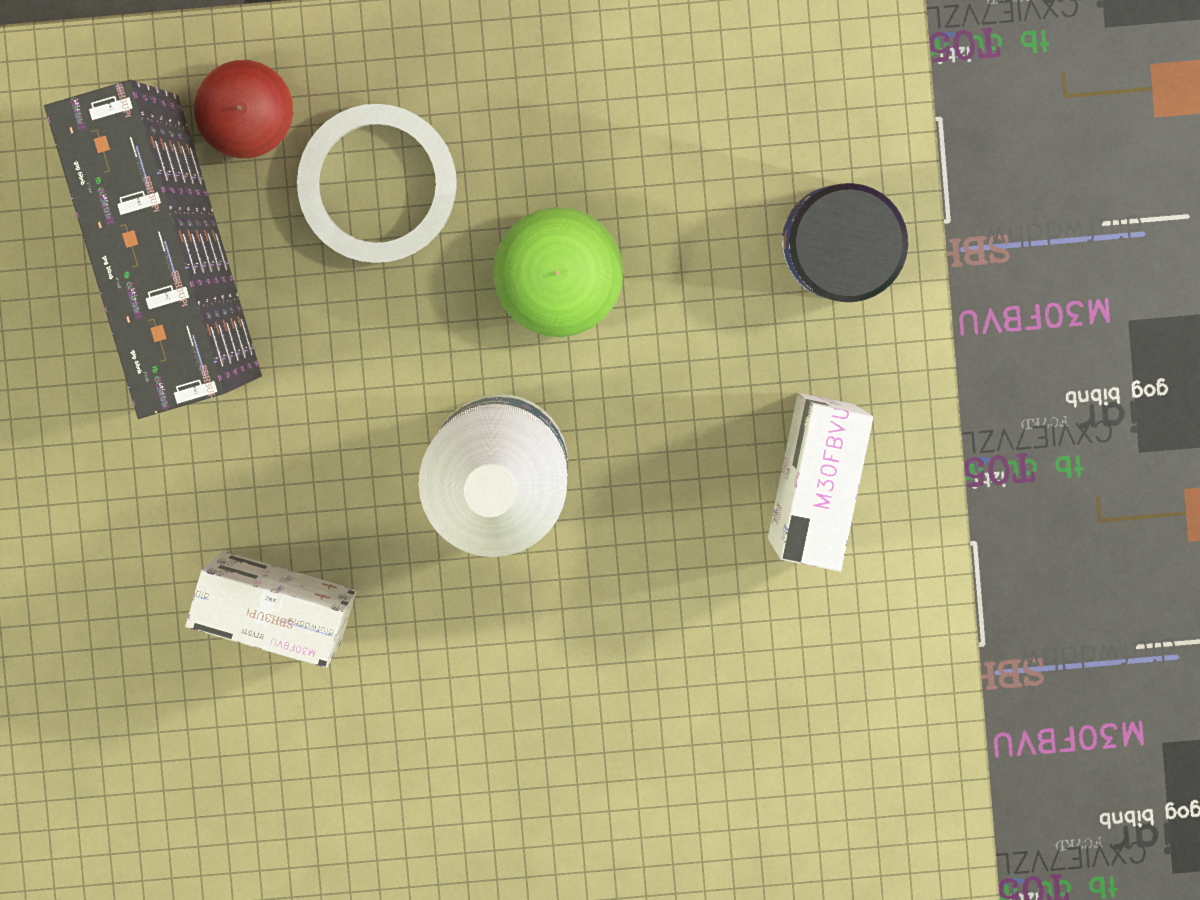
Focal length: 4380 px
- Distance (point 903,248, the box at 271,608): 0.4 m
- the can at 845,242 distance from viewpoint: 2.7 m
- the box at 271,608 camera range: 2.7 m
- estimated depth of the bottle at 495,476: 2.5 m
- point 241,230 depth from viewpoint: 2.8 m
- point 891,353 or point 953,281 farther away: Point 953,281
